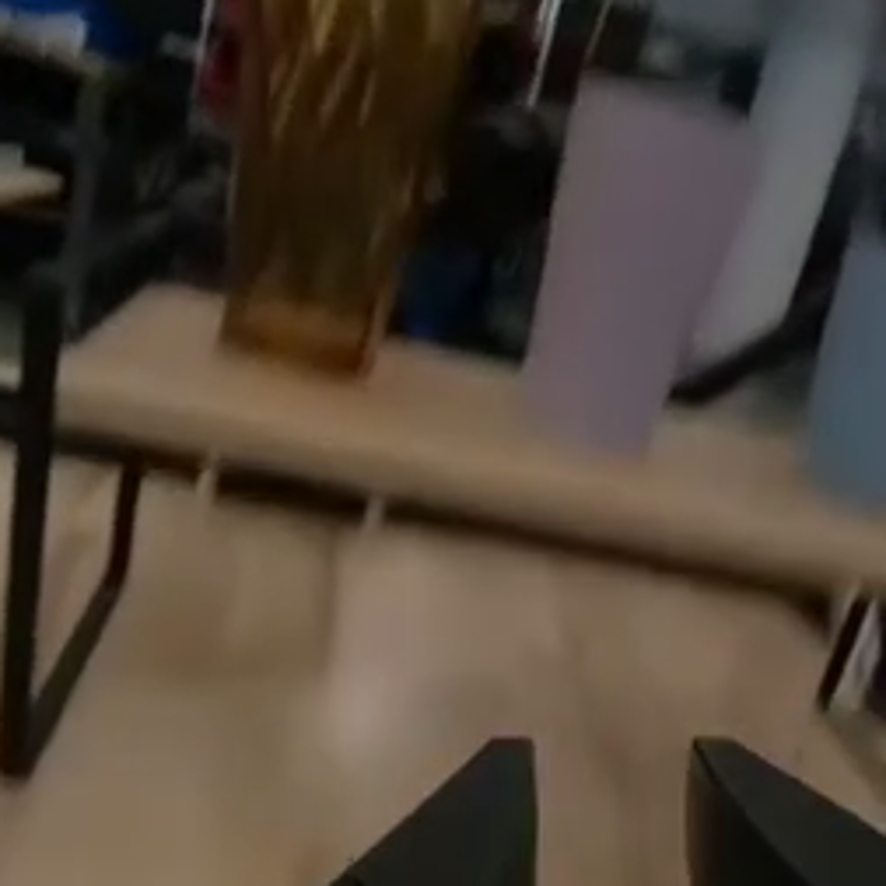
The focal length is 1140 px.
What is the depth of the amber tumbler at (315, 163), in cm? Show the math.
Physical size: about 7.9 cm
Endpoints: (237, 158), (436, 171)
Apparent size = sqrt((436 - 237)^2 + (171 - 158)^2) = 199 px
Depth = focal length * physical size / apparent size = 1140 * 7.9 / 199 = 45.3 cm
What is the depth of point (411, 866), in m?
0.08
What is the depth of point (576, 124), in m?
0.44
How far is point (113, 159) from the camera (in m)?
3.65
